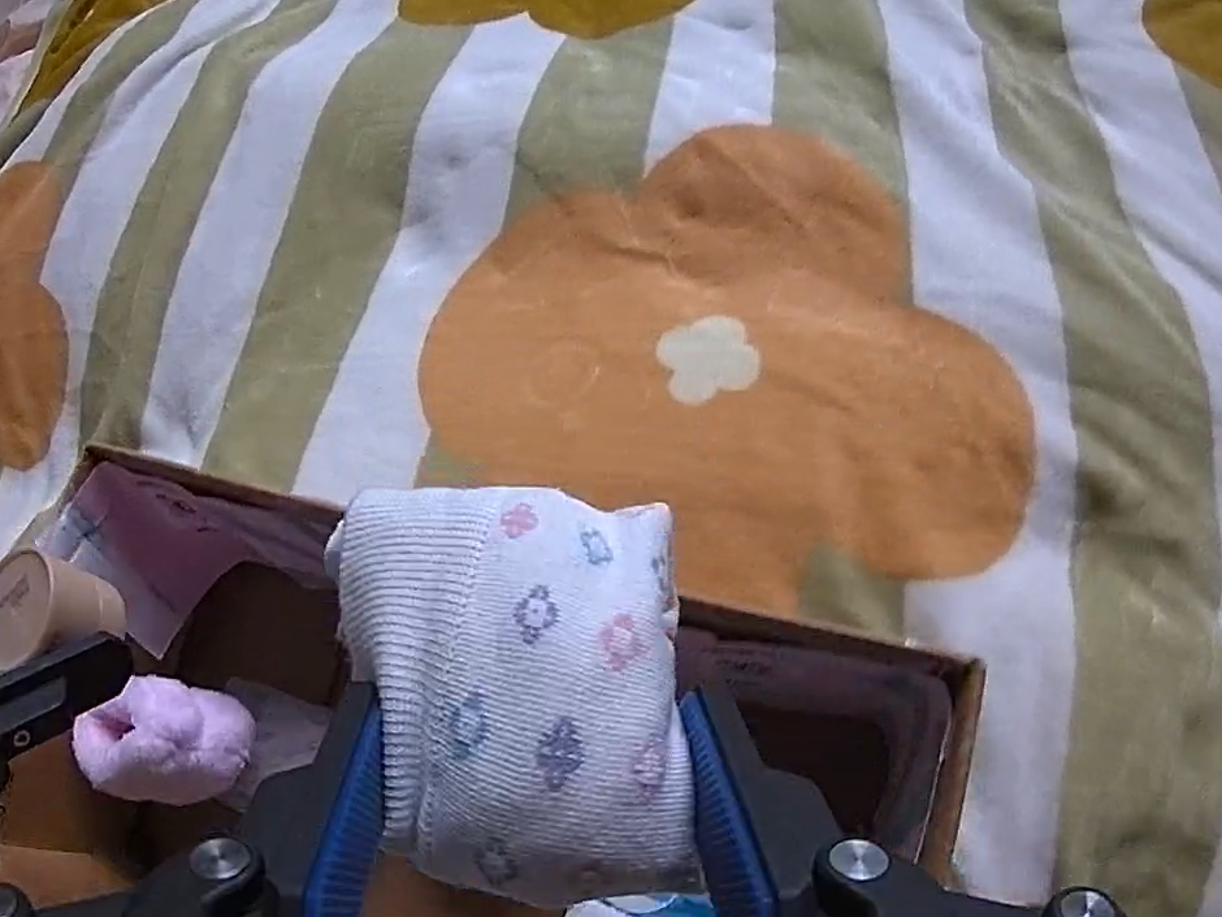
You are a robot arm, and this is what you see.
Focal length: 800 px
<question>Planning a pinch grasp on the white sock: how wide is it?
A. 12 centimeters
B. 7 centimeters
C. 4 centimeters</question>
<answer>C</answer>
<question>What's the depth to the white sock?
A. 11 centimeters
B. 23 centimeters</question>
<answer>A</answer>
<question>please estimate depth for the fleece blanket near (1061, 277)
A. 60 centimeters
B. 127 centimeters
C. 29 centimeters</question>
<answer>C</answer>
